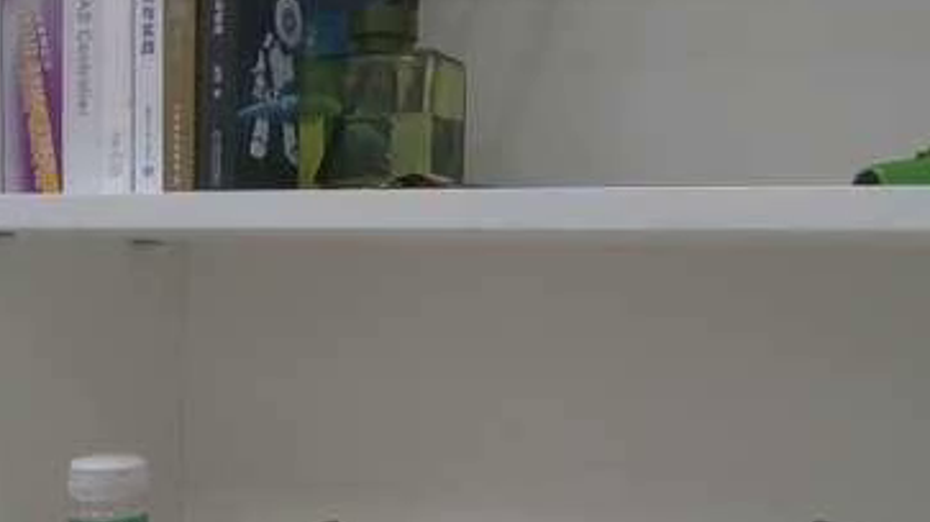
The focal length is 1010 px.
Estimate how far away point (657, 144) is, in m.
0.657
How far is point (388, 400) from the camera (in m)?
0.712
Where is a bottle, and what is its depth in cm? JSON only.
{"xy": [383, 106], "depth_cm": 57.3}
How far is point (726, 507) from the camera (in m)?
0.650
